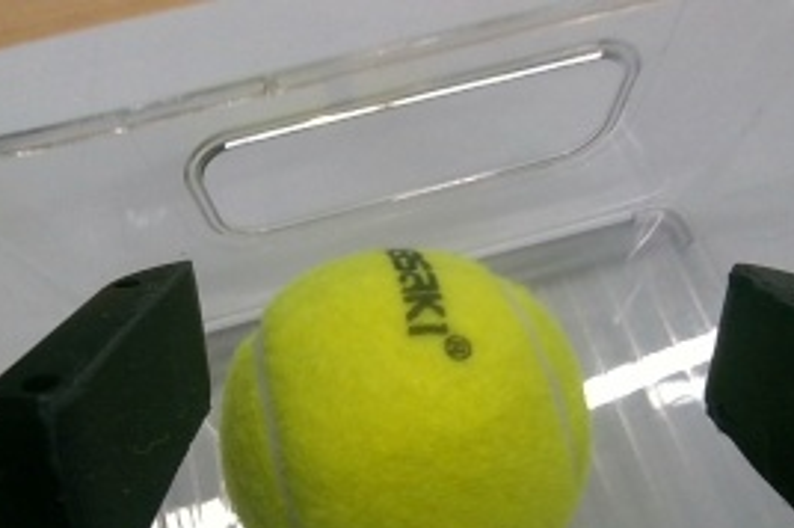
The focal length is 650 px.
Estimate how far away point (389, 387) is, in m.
0.090
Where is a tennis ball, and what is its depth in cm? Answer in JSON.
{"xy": [407, 434], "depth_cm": 8.8}
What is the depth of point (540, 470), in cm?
9.6
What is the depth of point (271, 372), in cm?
9.7
